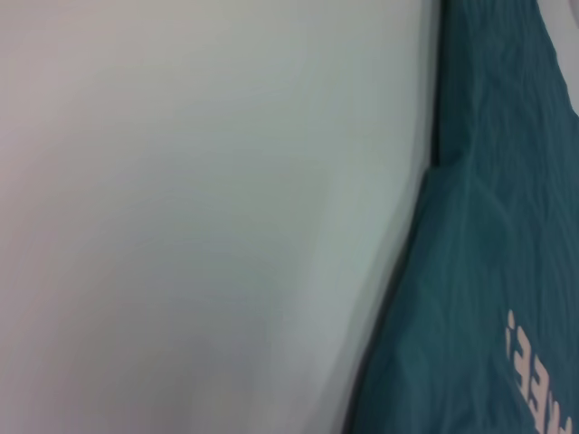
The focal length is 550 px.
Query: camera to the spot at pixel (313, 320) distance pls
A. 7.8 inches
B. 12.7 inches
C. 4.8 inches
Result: A
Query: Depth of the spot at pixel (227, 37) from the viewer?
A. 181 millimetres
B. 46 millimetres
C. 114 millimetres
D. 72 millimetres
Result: A
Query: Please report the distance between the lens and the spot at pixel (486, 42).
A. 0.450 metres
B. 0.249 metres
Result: A
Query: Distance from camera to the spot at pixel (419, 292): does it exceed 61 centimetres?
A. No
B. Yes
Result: A
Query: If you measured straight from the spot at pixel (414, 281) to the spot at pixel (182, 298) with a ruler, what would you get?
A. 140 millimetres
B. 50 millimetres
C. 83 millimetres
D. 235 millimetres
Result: A
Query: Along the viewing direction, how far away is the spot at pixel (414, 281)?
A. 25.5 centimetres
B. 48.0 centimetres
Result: A
